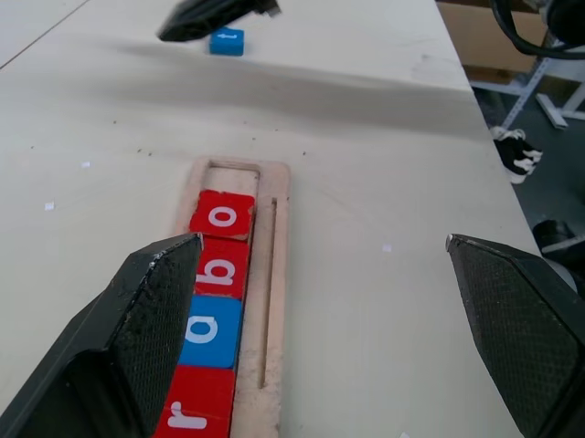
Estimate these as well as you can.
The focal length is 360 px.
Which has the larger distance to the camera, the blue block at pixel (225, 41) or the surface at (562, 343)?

The blue block at pixel (225, 41) is more distant.

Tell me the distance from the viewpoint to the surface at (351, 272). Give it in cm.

Looks like 18.8 cm.

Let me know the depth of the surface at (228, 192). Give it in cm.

Roughly 21.1 cm.

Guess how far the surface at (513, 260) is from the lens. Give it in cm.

It's 7.4 cm away.

